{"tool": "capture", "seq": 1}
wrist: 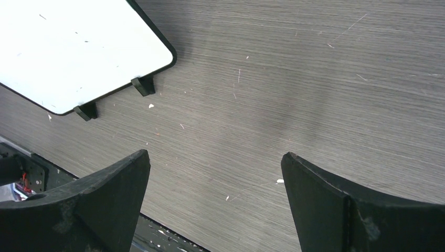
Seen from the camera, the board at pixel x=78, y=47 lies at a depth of 29.2 cm.
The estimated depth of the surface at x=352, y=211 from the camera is 7.1 cm.
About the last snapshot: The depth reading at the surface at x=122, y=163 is 11.7 cm.
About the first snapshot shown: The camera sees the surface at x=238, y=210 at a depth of 32.0 cm.
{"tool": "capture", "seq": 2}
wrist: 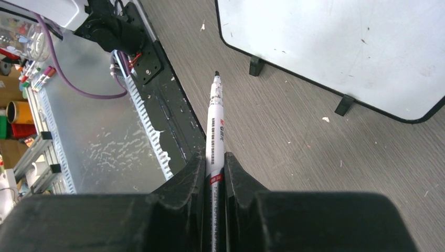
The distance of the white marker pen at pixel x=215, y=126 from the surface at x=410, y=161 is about 28.3 cm.
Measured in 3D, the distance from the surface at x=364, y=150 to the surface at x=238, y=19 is 25.1 cm.
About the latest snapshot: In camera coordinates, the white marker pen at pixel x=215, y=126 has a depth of 13.0 cm.
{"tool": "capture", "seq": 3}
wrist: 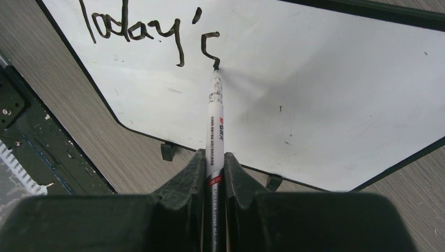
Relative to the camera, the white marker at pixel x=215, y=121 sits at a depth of 13.2 cm.
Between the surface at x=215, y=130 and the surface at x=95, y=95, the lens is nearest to the surface at x=215, y=130.
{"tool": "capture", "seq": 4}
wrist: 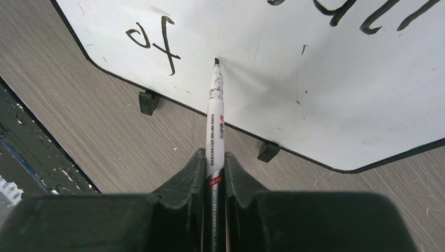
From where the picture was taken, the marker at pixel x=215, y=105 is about 13.3 cm away.
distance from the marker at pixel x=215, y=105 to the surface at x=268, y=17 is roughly 5.4 cm
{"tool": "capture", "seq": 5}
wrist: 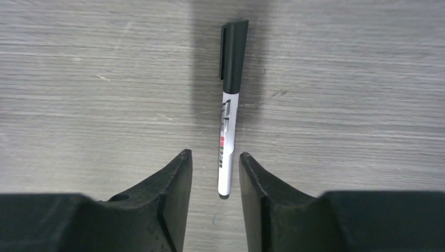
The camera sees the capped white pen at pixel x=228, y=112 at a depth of 14.9 cm.
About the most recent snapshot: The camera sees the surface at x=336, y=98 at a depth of 14.7 cm.
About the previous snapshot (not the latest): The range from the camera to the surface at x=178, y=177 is 9.8 cm.
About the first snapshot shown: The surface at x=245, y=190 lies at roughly 31.2 cm from the camera.
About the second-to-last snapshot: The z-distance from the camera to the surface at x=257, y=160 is 26.9 cm.
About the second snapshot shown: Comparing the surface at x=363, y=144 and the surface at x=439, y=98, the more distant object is the surface at x=363, y=144.
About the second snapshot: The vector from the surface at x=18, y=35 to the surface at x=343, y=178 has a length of 88.1 cm.
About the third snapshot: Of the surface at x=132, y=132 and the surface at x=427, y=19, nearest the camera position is the surface at x=427, y=19.
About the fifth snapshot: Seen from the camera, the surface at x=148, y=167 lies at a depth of 19.2 cm.
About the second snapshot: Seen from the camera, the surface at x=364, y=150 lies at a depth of 30.2 cm.
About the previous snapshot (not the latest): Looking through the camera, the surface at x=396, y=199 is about 25.5 cm away.
